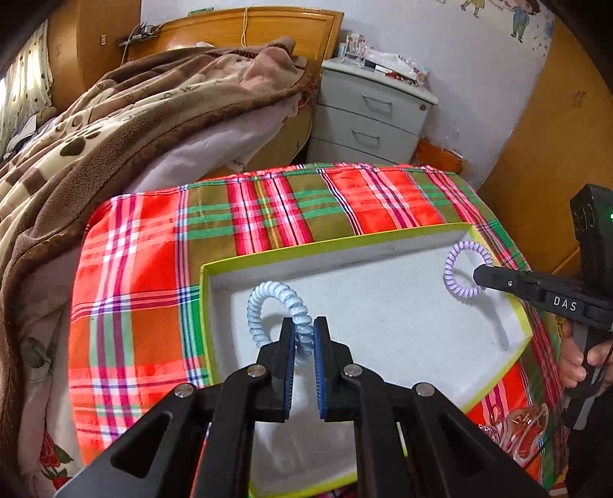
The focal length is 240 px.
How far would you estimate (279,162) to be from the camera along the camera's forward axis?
675 millimetres

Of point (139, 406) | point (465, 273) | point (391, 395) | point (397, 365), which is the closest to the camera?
point (391, 395)

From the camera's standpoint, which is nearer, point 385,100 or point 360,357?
point 360,357

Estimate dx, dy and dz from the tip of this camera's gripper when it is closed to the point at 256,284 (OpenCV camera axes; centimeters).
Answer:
(-3.5, -1.9, 4.1)

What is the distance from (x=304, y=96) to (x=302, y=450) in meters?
0.916

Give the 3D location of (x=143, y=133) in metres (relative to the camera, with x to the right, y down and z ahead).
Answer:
(-0.268, -0.218, 0.283)

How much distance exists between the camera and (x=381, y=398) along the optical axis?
6.0 centimetres

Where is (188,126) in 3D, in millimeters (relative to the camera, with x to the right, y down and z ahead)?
(-199, -236, 324)

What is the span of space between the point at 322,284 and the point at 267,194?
11.4 centimetres

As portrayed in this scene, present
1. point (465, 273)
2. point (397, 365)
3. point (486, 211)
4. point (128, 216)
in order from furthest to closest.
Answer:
1. point (486, 211)
2. point (465, 273)
3. point (128, 216)
4. point (397, 365)

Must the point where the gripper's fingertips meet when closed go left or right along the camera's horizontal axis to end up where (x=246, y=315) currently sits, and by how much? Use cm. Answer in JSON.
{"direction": "left", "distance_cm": 4.0}

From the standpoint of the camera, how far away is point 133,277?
15.5 cm

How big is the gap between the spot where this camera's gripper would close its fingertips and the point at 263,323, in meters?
0.042

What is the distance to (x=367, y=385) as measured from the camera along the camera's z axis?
67mm

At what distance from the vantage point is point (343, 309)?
17.5 centimetres

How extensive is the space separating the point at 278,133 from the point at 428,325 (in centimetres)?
61.3

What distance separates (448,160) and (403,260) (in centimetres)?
103.7

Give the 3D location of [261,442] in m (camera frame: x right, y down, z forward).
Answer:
(-0.026, 0.111, 0.113)

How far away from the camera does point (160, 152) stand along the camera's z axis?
0.295 m

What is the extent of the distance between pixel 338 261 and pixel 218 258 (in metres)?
0.098

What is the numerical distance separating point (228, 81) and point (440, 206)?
2.499 feet

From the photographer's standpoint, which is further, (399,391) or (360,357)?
(360,357)

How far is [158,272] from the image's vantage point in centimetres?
16.4

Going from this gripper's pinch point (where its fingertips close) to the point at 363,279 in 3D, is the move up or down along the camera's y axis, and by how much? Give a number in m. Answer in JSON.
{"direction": "up", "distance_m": 0.021}

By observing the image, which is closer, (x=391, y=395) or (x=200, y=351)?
(x=391, y=395)

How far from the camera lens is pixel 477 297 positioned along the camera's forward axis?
0.201 meters

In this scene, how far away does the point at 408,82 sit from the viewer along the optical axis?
1.940 feet
